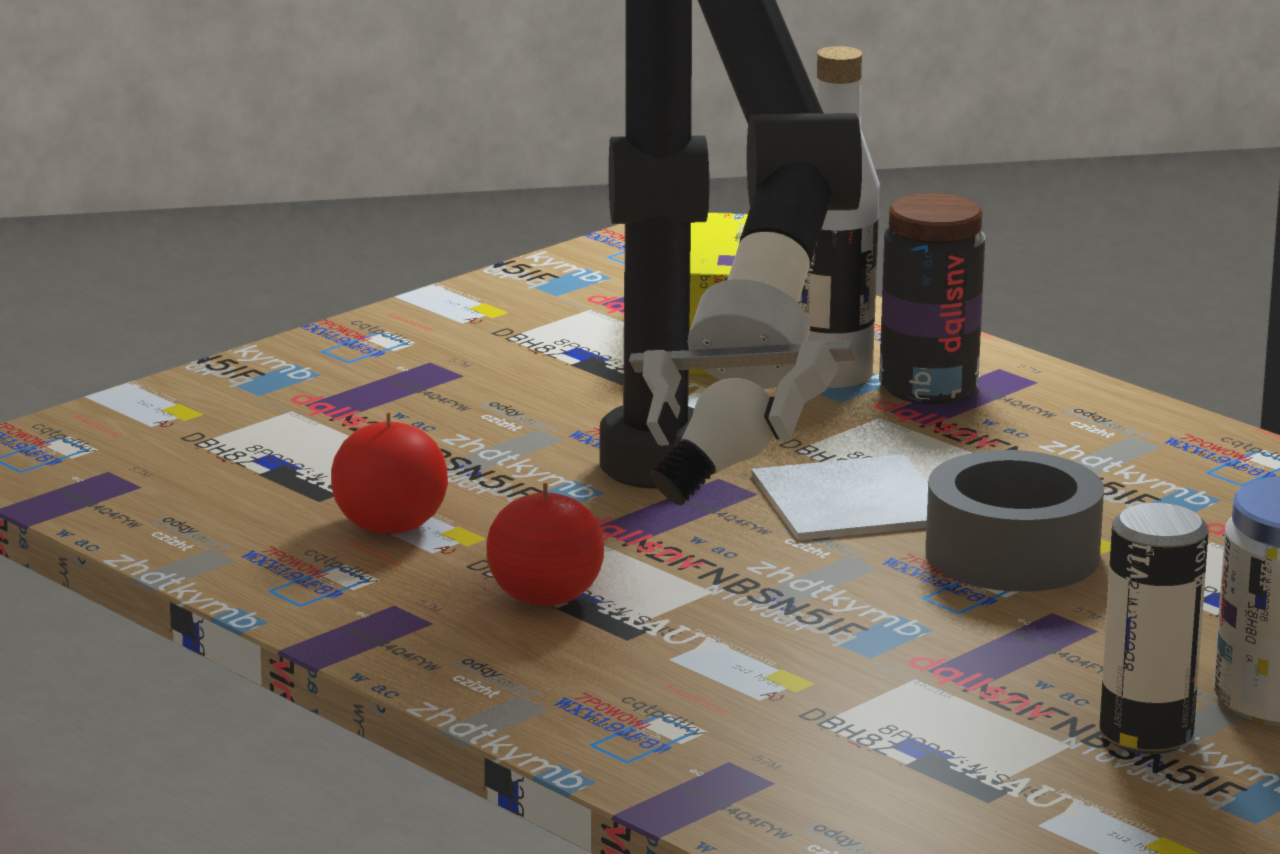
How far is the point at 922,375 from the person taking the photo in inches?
104.04

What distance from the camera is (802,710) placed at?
222.7cm

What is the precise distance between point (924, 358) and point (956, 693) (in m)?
0.437

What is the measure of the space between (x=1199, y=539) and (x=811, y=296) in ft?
1.897

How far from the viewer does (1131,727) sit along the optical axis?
217.4 centimetres

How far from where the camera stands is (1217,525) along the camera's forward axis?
2.474 m

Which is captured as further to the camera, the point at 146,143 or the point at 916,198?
the point at 146,143

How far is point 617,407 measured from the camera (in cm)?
255.3

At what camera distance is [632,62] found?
2.439 meters

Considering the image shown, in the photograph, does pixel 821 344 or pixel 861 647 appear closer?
pixel 821 344

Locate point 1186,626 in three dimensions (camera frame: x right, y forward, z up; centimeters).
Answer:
(30.2, 215.2, -11.0)

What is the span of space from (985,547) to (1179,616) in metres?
0.244

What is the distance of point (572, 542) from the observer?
2320mm

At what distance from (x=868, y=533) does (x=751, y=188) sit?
0.322m

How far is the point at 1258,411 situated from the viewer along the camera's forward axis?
4.447 metres

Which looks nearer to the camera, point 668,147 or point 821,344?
point 821,344

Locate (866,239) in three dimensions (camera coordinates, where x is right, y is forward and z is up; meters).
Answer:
(0.154, 2.649, 0.128)

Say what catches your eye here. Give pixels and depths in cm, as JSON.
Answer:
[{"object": "bulb", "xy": [715, 437], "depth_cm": 208.0}, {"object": "can", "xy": [1153, 627], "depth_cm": 214.7}]
